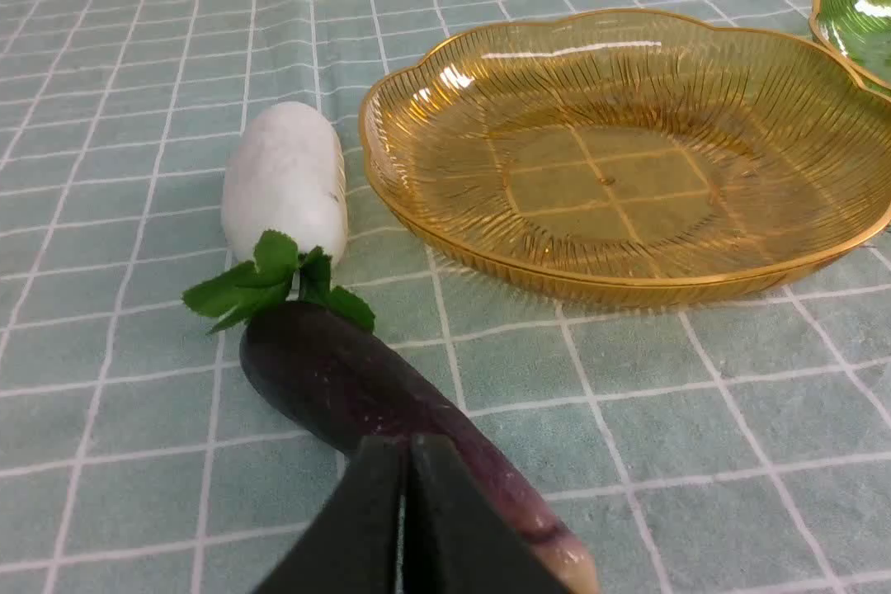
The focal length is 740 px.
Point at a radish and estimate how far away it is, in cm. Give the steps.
Pixel: (282, 184)
Endpoints: (224, 179), (344, 183)
Span in the image = √((344 − 224)² + (183 − 179)²) = 120 px
Actual span ≈ 5.4 cm
Distance from the camera = focal length × actual span ÷ span in the image = 740 × 5.4 ÷ 120 = 33.3 cm
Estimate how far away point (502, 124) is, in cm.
42.1
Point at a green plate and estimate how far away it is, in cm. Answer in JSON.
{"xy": [862, 27], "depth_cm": 43.9}
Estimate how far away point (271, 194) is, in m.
0.311
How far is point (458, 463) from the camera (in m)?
0.104
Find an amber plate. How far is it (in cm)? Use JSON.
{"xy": [642, 157], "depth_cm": 39.3}
